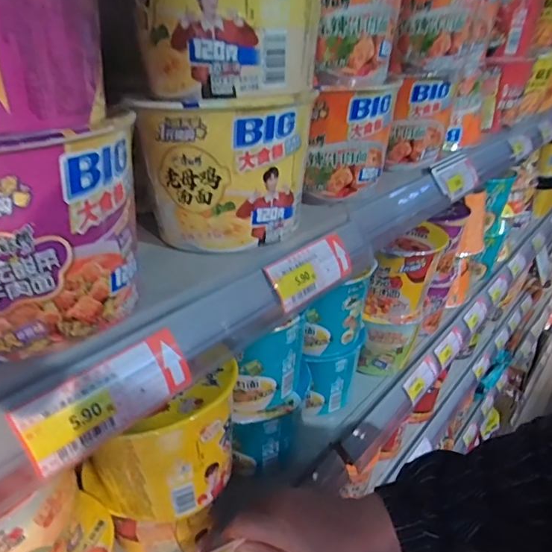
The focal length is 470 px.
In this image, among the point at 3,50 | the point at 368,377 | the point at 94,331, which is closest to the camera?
the point at 3,50

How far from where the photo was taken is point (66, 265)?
22.8 cm

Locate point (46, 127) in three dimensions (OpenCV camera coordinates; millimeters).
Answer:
(-95, -61, 199)

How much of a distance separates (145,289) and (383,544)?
0.296m

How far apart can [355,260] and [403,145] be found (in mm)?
208

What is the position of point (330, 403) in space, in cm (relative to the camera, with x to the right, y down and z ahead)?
(7.1, 16.8, 60.6)

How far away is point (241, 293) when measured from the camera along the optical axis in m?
0.331

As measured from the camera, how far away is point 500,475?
0.396 meters

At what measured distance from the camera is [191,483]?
0.351m

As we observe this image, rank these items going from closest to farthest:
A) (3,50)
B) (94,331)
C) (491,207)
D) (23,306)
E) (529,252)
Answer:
(3,50) < (23,306) < (94,331) < (491,207) < (529,252)

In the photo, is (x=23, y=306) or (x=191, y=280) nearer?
(x=23, y=306)

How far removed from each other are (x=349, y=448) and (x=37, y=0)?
0.542m

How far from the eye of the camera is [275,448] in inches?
19.79

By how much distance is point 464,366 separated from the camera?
3.745 feet

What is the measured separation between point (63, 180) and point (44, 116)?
2.7 centimetres

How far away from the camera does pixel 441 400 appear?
3.392ft

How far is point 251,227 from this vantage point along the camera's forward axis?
351 millimetres

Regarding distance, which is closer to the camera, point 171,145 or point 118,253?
point 118,253

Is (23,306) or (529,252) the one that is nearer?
(23,306)

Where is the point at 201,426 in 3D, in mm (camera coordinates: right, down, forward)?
(-54, 109, 335)

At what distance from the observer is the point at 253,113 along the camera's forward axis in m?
0.309

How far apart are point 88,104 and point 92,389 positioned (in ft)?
0.450

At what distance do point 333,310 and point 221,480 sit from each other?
0.229 metres
